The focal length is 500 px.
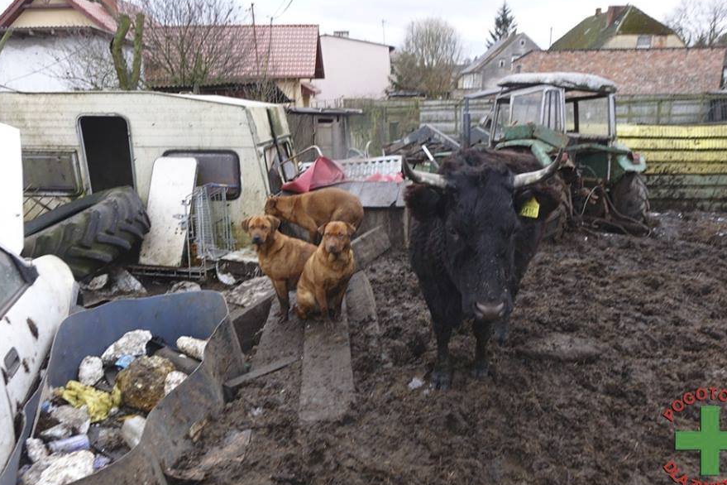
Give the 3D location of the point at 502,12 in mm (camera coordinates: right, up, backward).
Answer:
(17924, 29583, -63528)

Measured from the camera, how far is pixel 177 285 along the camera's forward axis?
704 cm

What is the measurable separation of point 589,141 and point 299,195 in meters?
5.11

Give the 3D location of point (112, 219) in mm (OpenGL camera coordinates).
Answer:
(-3229, 293, -6484)

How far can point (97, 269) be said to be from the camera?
21.1 ft

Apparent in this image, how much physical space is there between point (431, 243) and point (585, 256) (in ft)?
13.2

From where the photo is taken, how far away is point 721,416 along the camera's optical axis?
10.1 ft

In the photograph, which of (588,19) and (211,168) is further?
(588,19)

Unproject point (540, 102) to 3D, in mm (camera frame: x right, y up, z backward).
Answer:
(2828, 2239, -7863)

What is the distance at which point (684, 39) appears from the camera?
43.3 metres

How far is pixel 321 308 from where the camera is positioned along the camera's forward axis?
4499 millimetres

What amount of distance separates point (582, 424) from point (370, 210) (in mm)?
4466

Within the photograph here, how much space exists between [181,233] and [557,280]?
5.10 meters

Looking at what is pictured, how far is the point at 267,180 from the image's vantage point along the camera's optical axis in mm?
7441

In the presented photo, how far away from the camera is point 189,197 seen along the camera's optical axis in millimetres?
7185

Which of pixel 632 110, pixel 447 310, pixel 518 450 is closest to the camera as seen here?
pixel 518 450

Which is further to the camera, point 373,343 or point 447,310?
point 373,343

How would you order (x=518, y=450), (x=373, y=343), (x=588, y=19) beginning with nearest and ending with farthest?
1. (x=518, y=450)
2. (x=373, y=343)
3. (x=588, y=19)

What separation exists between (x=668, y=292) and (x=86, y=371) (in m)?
5.48

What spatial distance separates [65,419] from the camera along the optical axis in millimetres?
3045

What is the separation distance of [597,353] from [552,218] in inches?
131

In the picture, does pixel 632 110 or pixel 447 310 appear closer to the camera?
pixel 447 310

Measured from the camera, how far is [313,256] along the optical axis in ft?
14.5
